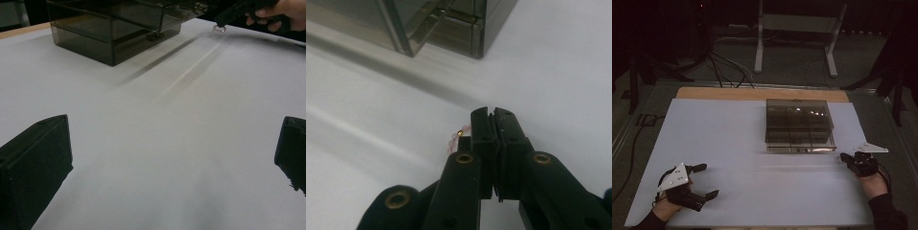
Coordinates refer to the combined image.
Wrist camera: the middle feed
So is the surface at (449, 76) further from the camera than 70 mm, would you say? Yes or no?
yes
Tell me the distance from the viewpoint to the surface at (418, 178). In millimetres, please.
about 127 mm
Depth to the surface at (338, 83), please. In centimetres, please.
about 16.7 cm
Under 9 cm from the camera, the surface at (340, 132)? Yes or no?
no
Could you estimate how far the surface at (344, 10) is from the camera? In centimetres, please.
about 7.9 cm
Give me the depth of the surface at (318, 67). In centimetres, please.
about 17.5 cm
